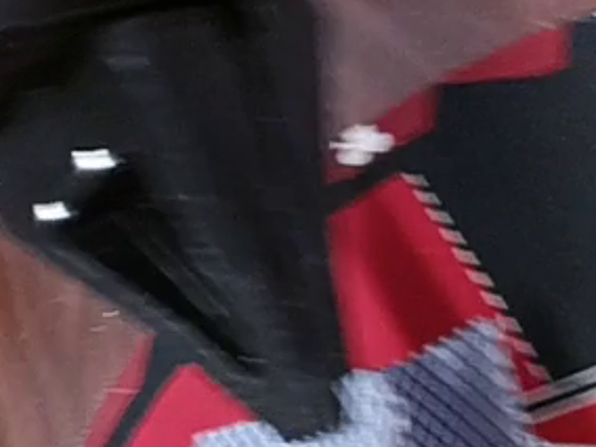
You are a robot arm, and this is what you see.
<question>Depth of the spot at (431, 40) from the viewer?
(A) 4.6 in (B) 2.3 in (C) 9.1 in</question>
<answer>C</answer>
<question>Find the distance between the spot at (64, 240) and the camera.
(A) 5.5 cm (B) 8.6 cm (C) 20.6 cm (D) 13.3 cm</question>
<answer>D</answer>
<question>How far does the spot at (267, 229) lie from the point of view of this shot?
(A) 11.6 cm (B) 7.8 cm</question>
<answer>A</answer>
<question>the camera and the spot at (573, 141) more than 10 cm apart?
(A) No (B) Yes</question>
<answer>B</answer>
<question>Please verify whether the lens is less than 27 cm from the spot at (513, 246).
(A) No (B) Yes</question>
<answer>B</answer>
